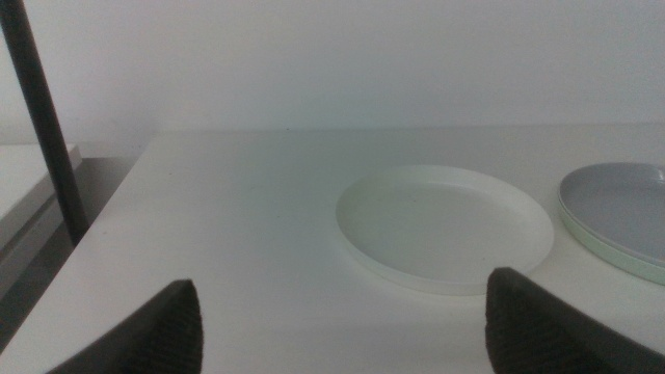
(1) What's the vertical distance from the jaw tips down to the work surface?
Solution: Roughly 6.1 inches
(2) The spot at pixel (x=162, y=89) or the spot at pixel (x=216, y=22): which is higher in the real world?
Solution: The spot at pixel (x=216, y=22)
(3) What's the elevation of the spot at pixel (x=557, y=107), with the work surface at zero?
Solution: Roughly 1.1 inches
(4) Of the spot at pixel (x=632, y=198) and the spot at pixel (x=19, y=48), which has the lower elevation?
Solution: The spot at pixel (x=632, y=198)
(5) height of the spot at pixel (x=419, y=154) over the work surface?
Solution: Roughly 0.0 inches
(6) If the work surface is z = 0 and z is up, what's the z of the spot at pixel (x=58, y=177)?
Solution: Roughly 1.8 inches
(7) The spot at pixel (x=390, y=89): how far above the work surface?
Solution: Roughly 2.2 inches
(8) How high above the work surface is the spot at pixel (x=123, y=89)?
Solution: Roughly 2.3 inches
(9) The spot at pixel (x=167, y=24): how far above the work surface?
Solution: Roughly 5.4 inches
